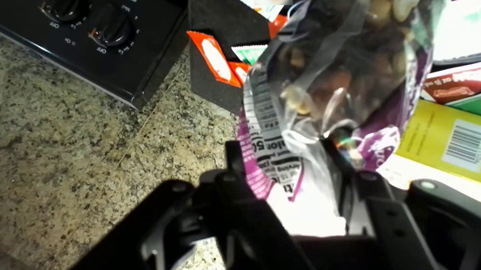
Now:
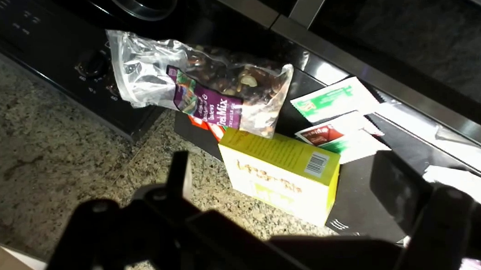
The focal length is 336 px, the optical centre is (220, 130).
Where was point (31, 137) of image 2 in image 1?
[4, 112]
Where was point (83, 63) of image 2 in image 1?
[49, 1]
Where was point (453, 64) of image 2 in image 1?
out of view
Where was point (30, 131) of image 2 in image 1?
[1, 104]
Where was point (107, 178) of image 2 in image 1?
[109, 160]
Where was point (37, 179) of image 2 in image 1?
[17, 169]
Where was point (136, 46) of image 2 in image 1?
out of view
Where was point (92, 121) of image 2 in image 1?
[81, 83]
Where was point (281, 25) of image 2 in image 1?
out of view
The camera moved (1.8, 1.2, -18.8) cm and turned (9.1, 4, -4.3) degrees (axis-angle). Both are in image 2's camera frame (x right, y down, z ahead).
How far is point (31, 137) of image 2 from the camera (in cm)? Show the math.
Match in image 1: (4, 112)
Lens distortion: small
With the camera's turn undone = (4, 112) rotated by (-9.1, -4, 4.3) degrees = (-31, 148)
Parallax in x = -31 - 31 = -62 px
Pixels from centre = -31 - 220 = -251 px
Depth = (focal length * move right - pixels from centre * move ahead) / parallax = (336 * 1.8 - (-251) * (-18.8)) / (-62) = (604.8 - 4718.8) / (-62) = -4114 / (-62) = 66.4 cm
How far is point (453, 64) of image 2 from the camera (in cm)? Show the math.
Match in image 1: out of view, so can't triangulate
Estimated depth ~ 39.8 cm
